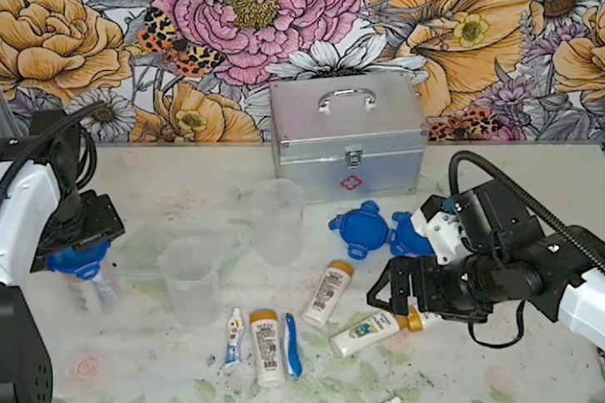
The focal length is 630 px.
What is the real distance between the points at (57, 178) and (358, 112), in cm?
56.3
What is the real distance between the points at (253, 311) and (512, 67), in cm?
63.6
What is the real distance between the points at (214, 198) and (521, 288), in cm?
67.7
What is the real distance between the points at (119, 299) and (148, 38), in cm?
44.4
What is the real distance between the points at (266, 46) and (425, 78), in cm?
29.6
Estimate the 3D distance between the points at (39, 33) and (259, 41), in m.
0.373
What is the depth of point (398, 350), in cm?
96.6
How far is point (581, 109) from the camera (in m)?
1.220
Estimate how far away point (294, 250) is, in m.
1.082
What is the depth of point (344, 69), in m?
1.142
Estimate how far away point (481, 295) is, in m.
0.676
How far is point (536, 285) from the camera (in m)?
0.573
